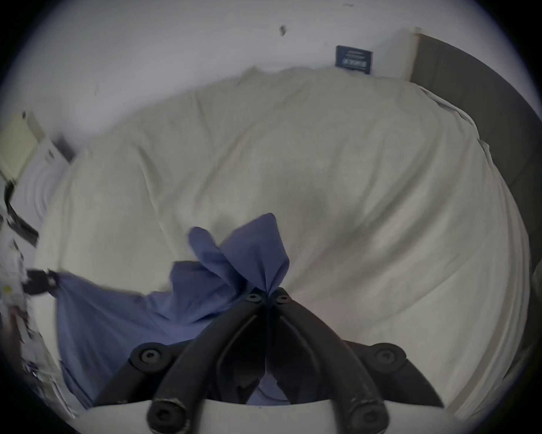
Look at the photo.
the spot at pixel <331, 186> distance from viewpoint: 173 mm
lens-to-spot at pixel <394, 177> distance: 167 mm
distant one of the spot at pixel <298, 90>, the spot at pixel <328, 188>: The spot at pixel <298, 90>
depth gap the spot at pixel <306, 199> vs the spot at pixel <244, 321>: 98 mm
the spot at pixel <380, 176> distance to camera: 172 mm
